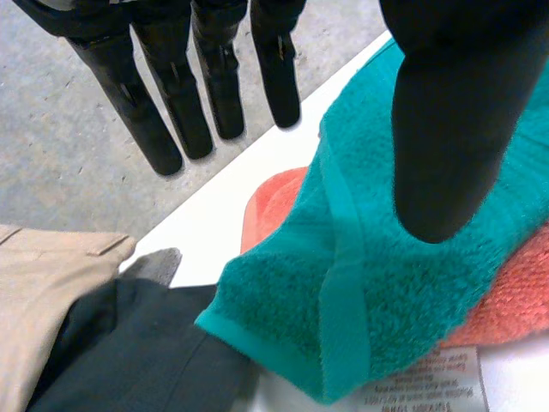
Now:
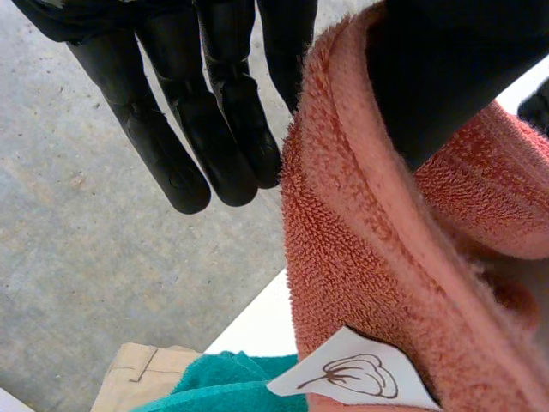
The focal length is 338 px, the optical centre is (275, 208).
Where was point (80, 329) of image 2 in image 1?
out of view
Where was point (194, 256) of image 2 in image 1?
[102, 145]
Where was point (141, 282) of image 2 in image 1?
[29, 170]
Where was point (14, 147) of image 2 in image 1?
out of view
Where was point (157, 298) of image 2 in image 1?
[52, 192]
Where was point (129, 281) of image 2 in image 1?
[11, 166]
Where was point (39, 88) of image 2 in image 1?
out of view
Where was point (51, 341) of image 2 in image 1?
out of view
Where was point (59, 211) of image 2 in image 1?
out of view
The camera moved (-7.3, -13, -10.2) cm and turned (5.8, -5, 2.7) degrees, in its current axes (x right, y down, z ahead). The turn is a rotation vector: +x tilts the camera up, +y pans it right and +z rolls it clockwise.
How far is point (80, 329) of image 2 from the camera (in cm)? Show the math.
In image 1: out of view, so can't triangulate
Depth by eye ≈ 60.3 cm
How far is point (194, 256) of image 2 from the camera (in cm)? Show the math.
In image 1: (102, 145)
Lens distortion: small
Without the rotation = (102, 145) rotated by (-5.8, 5, -2.7) degrees = (138, 189)
Disparity in y = 189 − 256 = -67 px
Pixels from centre = 189 − 208 = -19 px
Depth = (focal length × move down − pixels from centre × move ahead) ÷ disparity = (338 × (-13) − (-19) × (-10.2)) ÷ (-67) = (-4394 − 193.8) ÷ (-67) = -4587.8 ÷ (-67) = 68.5 cm
